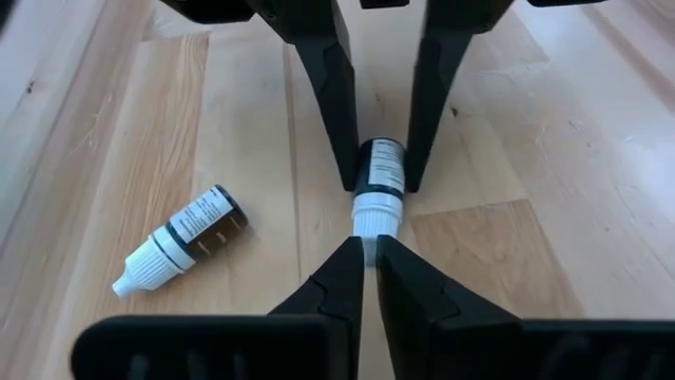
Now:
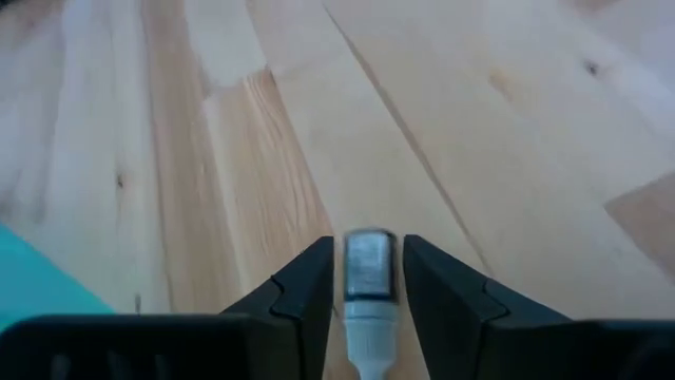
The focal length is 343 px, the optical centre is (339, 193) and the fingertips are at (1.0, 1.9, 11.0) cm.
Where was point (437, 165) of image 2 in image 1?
[301, 154]
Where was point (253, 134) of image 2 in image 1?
[168, 83]
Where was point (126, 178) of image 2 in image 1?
[37, 85]
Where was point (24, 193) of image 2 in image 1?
out of view
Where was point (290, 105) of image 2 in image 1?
[210, 70]
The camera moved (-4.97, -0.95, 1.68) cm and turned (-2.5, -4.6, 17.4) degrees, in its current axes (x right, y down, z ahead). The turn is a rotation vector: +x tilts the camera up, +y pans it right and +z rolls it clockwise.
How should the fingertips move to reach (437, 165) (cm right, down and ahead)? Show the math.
Match in image 1: (301, 154)
Lens distortion: small
With the camera's turn undone = (301, 154) rotated by (2.5, 4.6, -17.4) degrees = (316, 148)
Parallax in x = 316 - 437 = -121 px
Pixels from centre = 316 - 339 = -23 px
Depth = (focal length * move right - pixels from centre * move ahead) / parallax = (343 * (-4.97) - (-23) * 1.68) / (-121) = (-1704.71 - (-38.64)) / (-121) = -1666.07 / (-121) = 13.8 cm
Right of the camera = (x - centre x) * depth / focal length = (437 - 339) * 13.8 / 343 = 3.9 cm
Down from the camera = (y - centre y) * depth / focal length = (165 - 193) * 13.8 / 343 = -1.1 cm
From the fingertips = (right, down, depth) - fingertips = (3.9, -1.1, 13.8) - (1.0, 1.9, 11.0) = (2.9, -3.0, 2.8) cm
Between the fingers? no
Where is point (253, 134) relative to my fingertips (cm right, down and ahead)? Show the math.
Match in image 1: (168, 83)
Lens distortion: small
With the camera's turn undone = (168, 83) rotated by (2.5, 4.6, -17.4) degrees = (173, 122)
Parallax in x = 173 - 253 = -80 px
Pixels from centre = 173 - 339 = -166 px
Depth = (focal length * move right - pixels from centre * move ahead) / parallax = (343 * (-4.97) - (-166) * 1.68) / (-80) = (-1704.71 - (-278.88)) / (-80) = -1425.83 / (-80) = 17.8 cm
Right of the camera = (x - centre x) * depth / focal length = (253 - 339) * 17.8 / 343 = -4.5 cm
Down from the camera = (y - centre y) * depth / focal length = (134 - 193) * 17.8 / 343 = -3.1 cm
From the fingertips = (right, down, depth) - fingertips = (-4.5, -3.1, 17.8) - (1.0, 1.9, 11.0) = (-5.5, -5.0, 6.8) cm
Between the fingers? no
